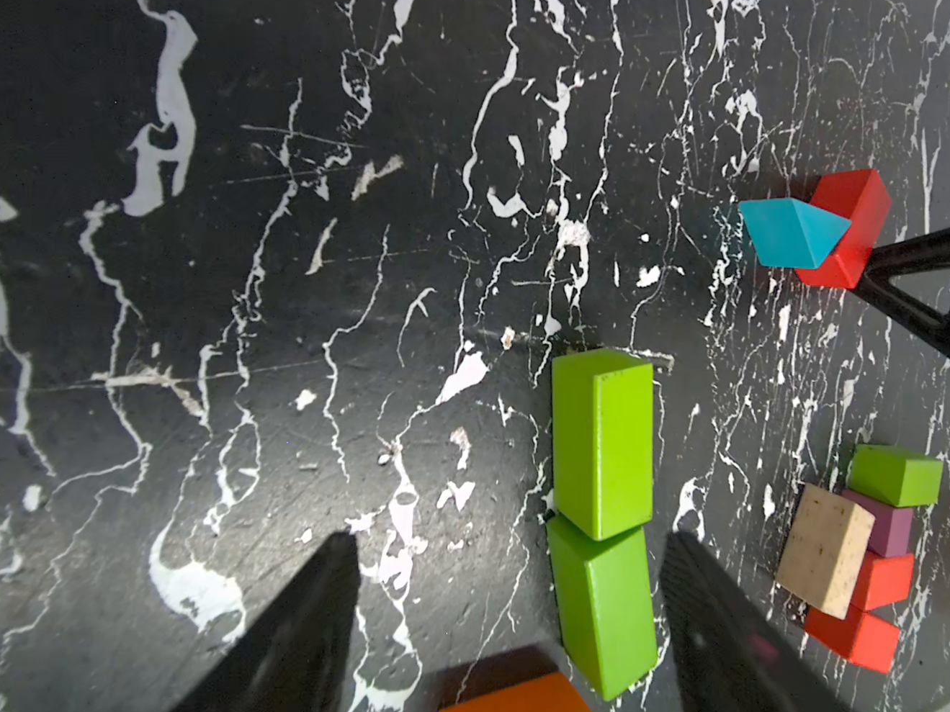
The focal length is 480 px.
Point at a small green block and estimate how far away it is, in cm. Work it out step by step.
Pixel: (896, 476)
Opposite edges: (852, 464), (938, 488)
Size in pixels = √((938 − 852)² + (488 − 464)²) = 89 px
True size ≈ 6.1 cm
Distance from the camera = focal length × true size / size in pixels = 480 × 6.1 / 89 = 32.9 cm
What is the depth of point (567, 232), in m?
0.198
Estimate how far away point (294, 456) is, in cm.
15.2
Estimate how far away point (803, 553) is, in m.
0.284
